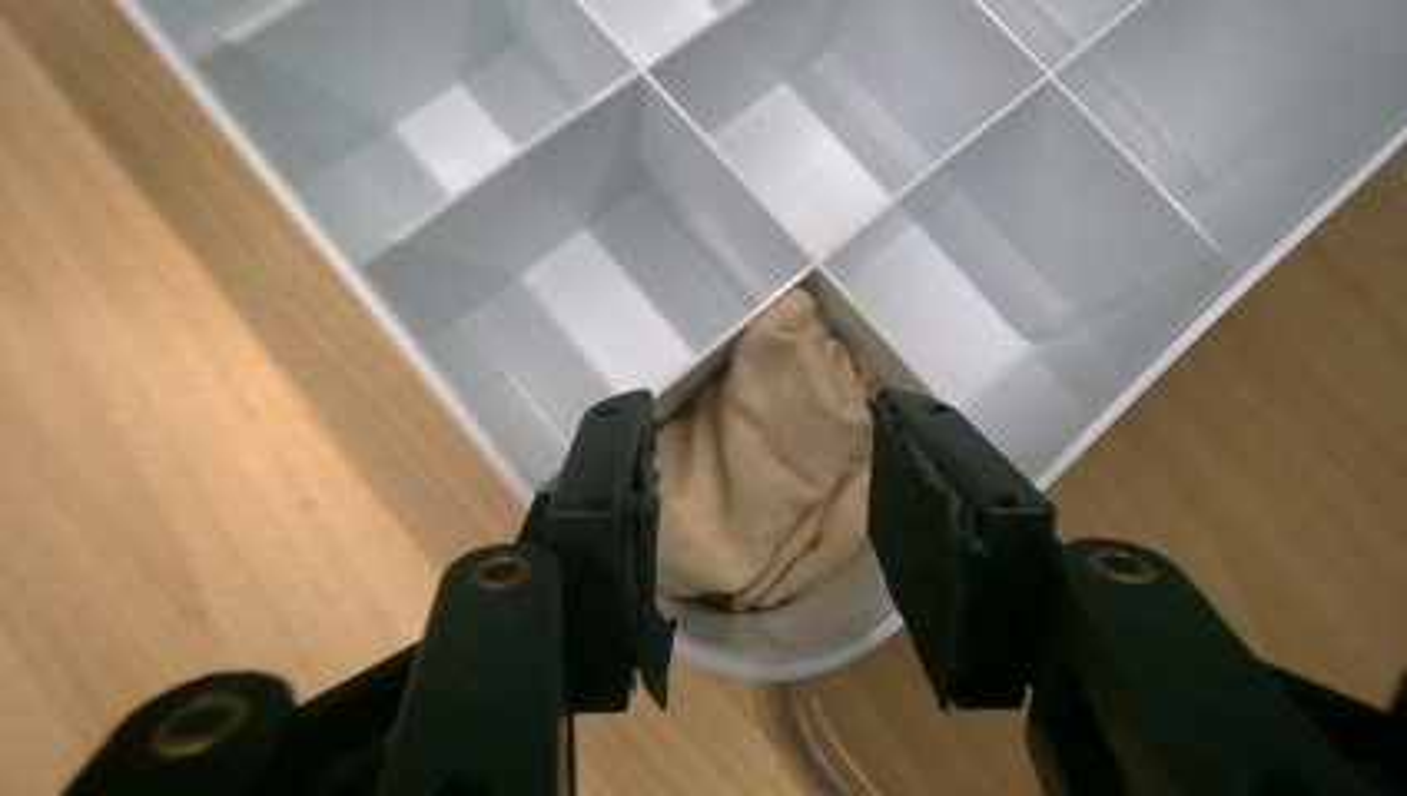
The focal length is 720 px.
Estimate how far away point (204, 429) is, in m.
0.20
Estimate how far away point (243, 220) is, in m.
0.21
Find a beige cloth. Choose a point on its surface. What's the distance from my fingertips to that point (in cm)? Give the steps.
Where the fingertips would meet: at (759, 439), depth ≈ 11.2 cm
Beige cloth: at (764, 449), depth ≈ 17.1 cm
Forward = object depth - fingertip depth = 17.1 - 11.2 = 5.9 cm
Right of the fingertips ≈ 0.6 cm
Down from the fingertips ≈ 0.6 cm
Total distance = sqrt(forward^2 + right^2 + down^2) = sqrt(5.9^2 + 0.6^2 + 0.6^2) = 6.0 cm
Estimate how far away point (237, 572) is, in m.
0.19
